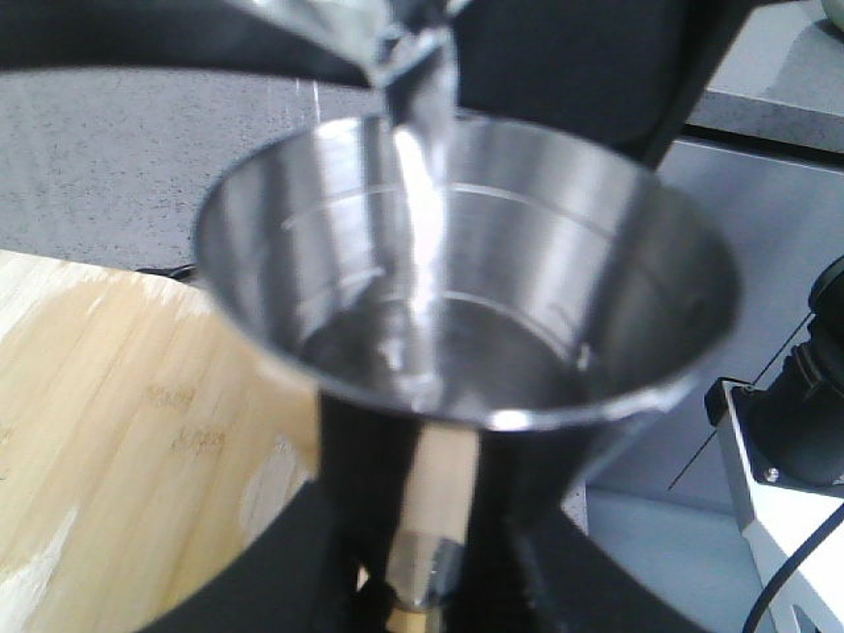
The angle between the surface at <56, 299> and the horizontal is 1°.
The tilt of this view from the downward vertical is 44°.
